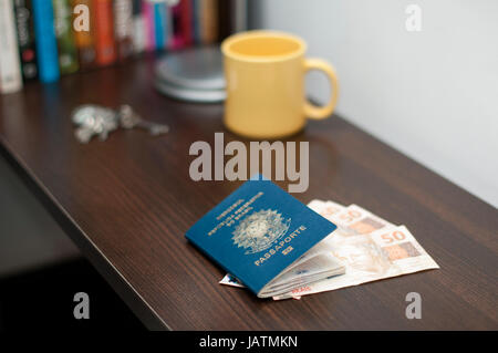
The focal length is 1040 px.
| spatial distance the book @ (265, 238) to the yellow ceramic mug @ (270, 84) (cm) | 17.1 |
| the metal key @ (138, 122) depth value (cm) | 95.3 |
| closer one (the spot at (47, 27), the book @ (265, 238)) | book @ (265, 238) |
| farther from lens, the yellow ceramic mug or the spot at (34, 274) | spot at (34, 274) |
| the spot at (167, 258) depth (from camera) (cm) | 78.7 |
| camera-to-spot at (315, 45) distance (cm) | 103.8 |
| distance between the metal key @ (138, 122) and the spot at (34, 274) (cm) | 27.3 |
